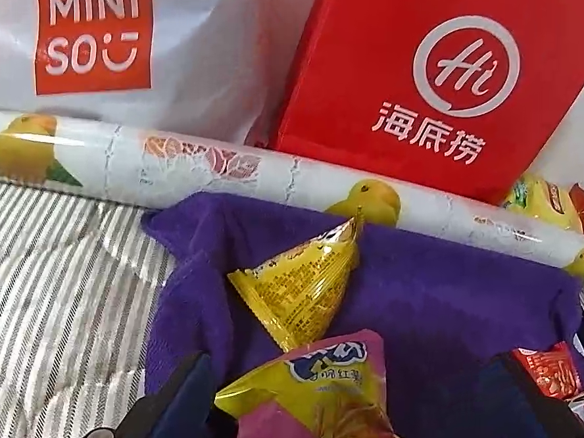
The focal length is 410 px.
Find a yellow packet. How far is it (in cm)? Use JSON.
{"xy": [298, 292], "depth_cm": 22.2}
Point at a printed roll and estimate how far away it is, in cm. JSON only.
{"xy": [225, 167], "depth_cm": 24.2}
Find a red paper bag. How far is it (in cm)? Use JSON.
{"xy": [450, 55], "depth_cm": 26.0}
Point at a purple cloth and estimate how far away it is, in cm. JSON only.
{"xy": [457, 318], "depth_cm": 29.7}
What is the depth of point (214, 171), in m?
0.24
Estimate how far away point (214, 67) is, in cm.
23.4
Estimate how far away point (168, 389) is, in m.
0.09
